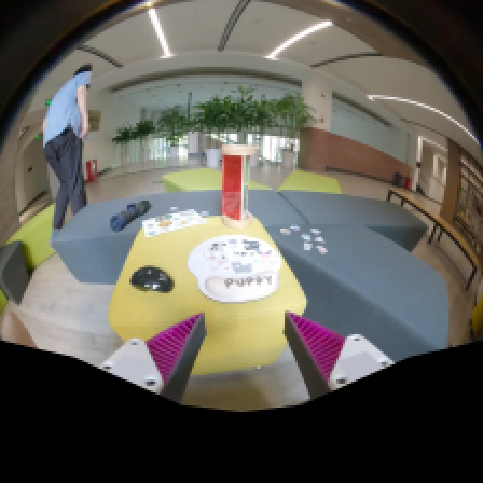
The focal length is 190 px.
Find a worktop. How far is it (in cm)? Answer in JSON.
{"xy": [169, 309], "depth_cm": 31.5}
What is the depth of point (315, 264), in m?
0.53
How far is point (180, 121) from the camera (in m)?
4.95
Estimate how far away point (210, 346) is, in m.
0.37
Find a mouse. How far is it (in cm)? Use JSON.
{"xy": [152, 279], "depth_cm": 34.6}
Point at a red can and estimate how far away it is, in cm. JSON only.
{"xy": [233, 184], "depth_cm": 53.2}
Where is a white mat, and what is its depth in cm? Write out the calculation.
Location: (233, 266)
Opposite edges: (190, 269), (279, 269)
Span in the image = 279 − 190 = 89 px
True span ≈ 19.8 cm
Distance = focal length × true span / span in the image = 190 × 19.8 / 89 = 42.3 cm
